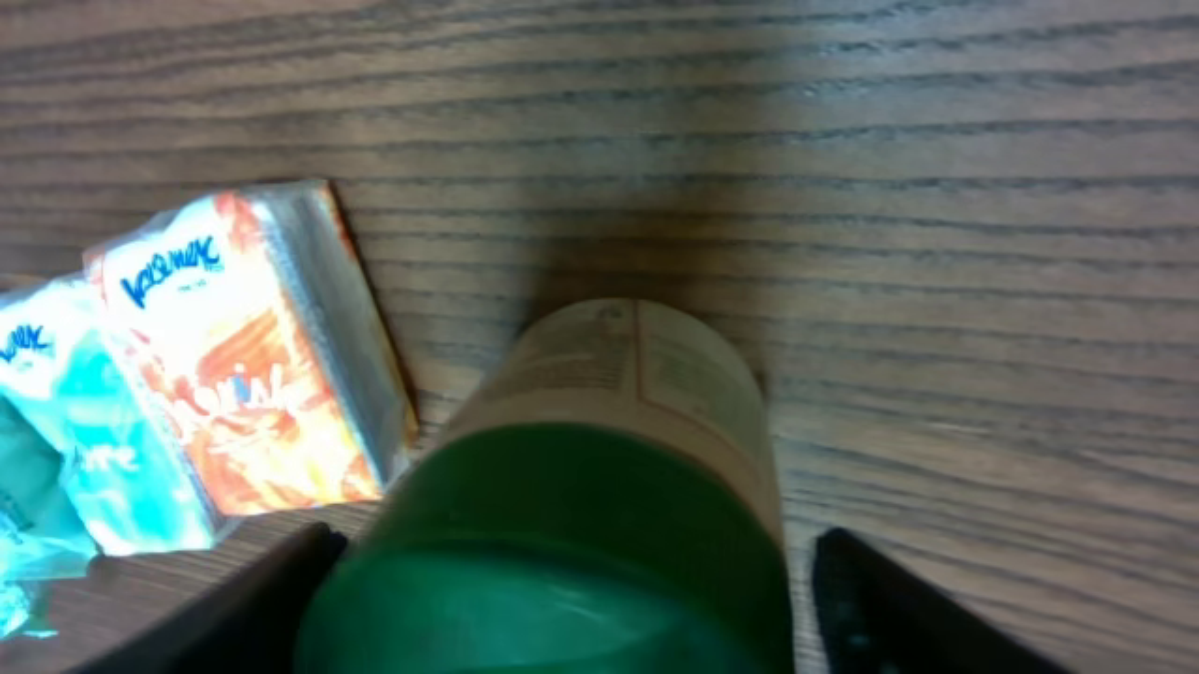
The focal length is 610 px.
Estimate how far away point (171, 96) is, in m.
0.145
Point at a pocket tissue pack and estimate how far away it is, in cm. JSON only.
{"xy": [248, 336], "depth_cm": 13.1}
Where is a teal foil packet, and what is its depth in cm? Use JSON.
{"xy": [135, 493], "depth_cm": 15.2}
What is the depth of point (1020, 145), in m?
0.115
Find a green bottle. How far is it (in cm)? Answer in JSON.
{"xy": [568, 553], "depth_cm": 6.3}
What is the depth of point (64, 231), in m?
0.166
